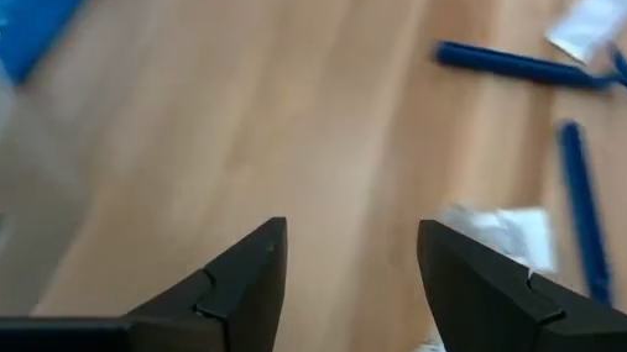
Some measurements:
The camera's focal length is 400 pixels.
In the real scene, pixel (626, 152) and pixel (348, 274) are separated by 17 cm, point to point.
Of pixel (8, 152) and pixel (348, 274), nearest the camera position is pixel (8, 152).
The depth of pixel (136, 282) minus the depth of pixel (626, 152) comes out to -5 cm.
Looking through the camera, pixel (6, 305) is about 15 cm away.
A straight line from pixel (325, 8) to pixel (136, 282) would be 17 cm long.
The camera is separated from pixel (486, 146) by 21 cm.
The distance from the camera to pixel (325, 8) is 23 cm.
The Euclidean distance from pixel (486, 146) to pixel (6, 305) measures 22 cm.
